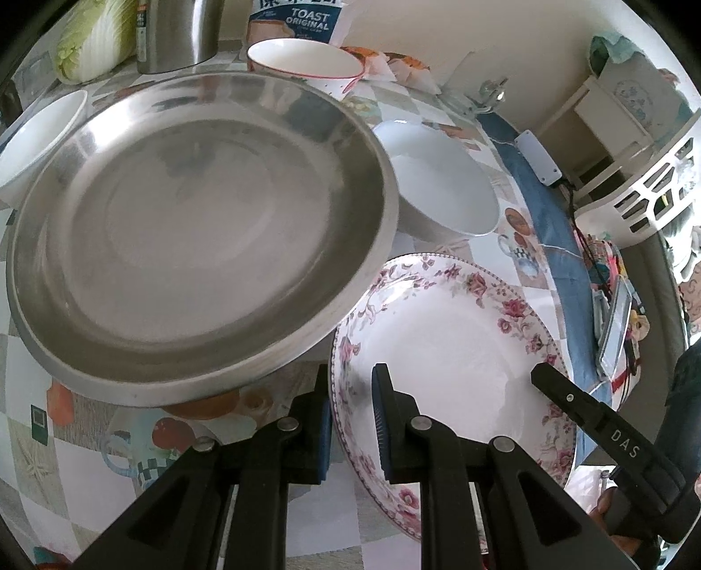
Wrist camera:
### Point (320, 261): more than 20 cm from the lens or not? (Y/N)
N

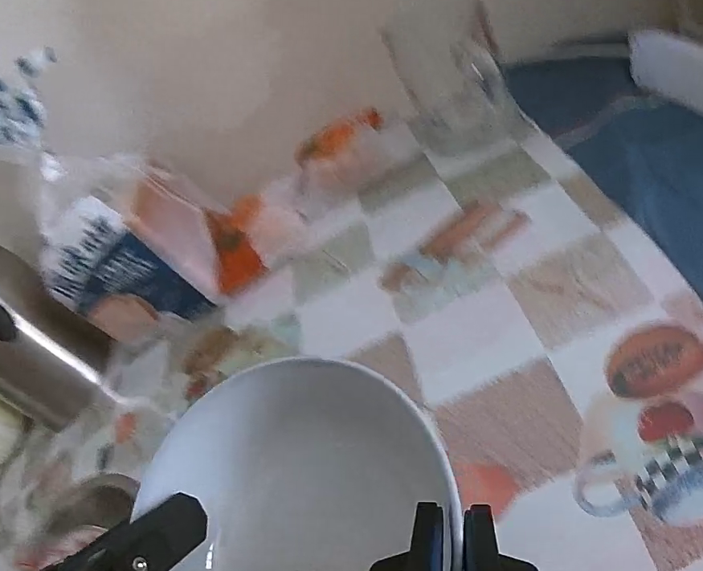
### Point (631, 563): more than 10 cm from the lens or not? (Y/N)
Y

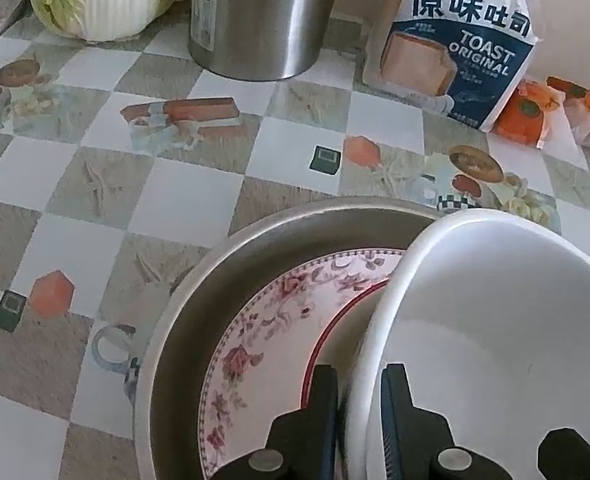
### Point (522, 26): more than 20 cm from the lens or not? (Y/N)
Y

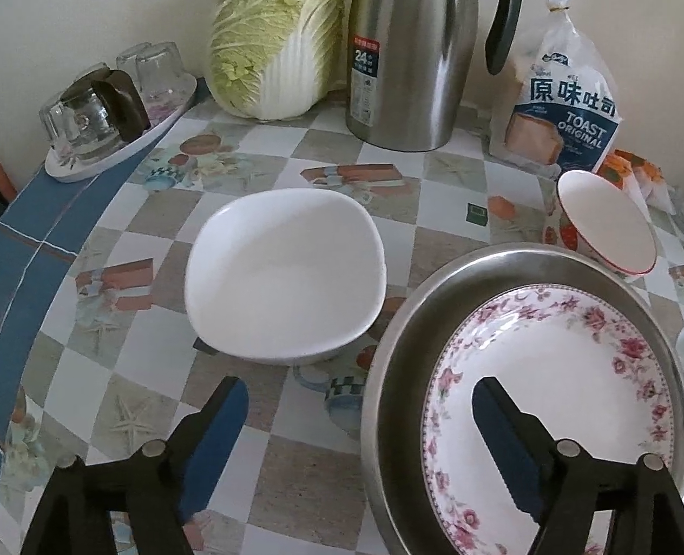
### Point (321, 175): more than 18 cm from the lens or not? (Y/N)
Y

